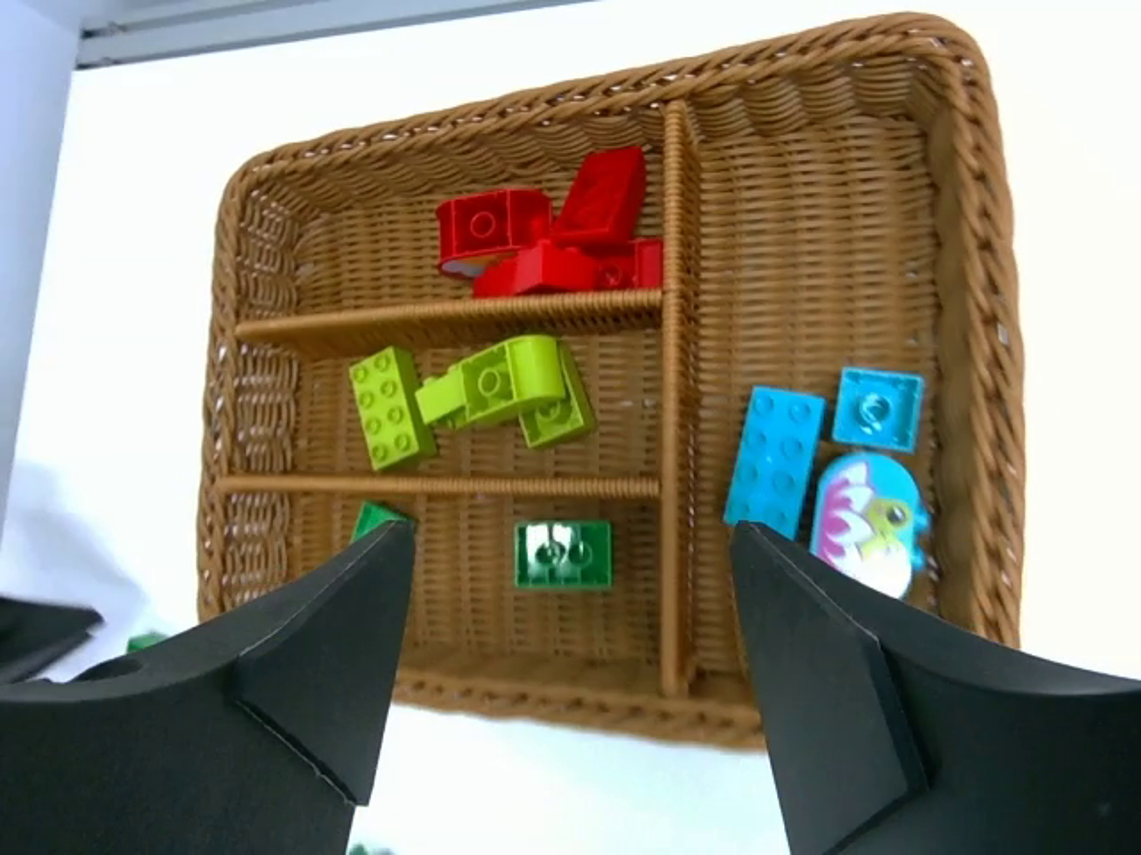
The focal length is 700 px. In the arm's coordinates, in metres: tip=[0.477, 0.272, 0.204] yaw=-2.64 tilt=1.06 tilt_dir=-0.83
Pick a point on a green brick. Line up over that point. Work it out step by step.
Green brick: pixel (560, 556)
Spot straight below the gripper: (743, 539)
Offset right in the image ~ -0.086 m
Offset up in the image ~ -0.007 m
Image right, in the arm's axes = (cos(yaw), sin(yaw)) = (cos(-2.64), sin(-2.64)) = (-0.877, -0.481)
Image up, in the arm's axes = (-sin(yaw), cos(yaw)) = (0.481, -0.877)
Move = offset right * image right + offset up * image up = -0.086 * (-0.877, -0.481) + (-0.007) * (0.481, -0.877) = (0.072, 0.048) m
Goal = tip + move = (0.477, 0.272) + (0.072, 0.048) = (0.549, 0.320) m
Length of the move = sqrt(0.072**2 + 0.048**2) = 0.087 m
Lined up before moving (within 0.02 m)? 0.087 >= 0.02, so no
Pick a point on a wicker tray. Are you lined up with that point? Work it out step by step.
Wicker tray: pixel (829, 203)
Spot straight below the gripper: (743, 539)
Offset right in the image ~ 0.049 m
Offset up in the image ~ 0.159 m
Image right, in the arm's axes = (cos(yaw), sin(yaw)) = (cos(-2.64), sin(-2.64)) = (-0.877, -0.481)
Image up, in the arm's axes = (-sin(yaw), cos(yaw)) = (0.481, -0.877)
Move = offset right * image right + offset up * image up = 0.049 * (-0.877, -0.481) + 0.159 * (0.481, -0.877) = (0.034, -0.163) m
Goal = tip + move = (0.477, 0.272) + (0.034, -0.163) = (0.511, 0.109) m
Length of the move = sqrt(0.034**2 + (-0.163)**2) = 0.167 m
Lined up (within 0.02 m)? 0.167 >= 0.02, so no
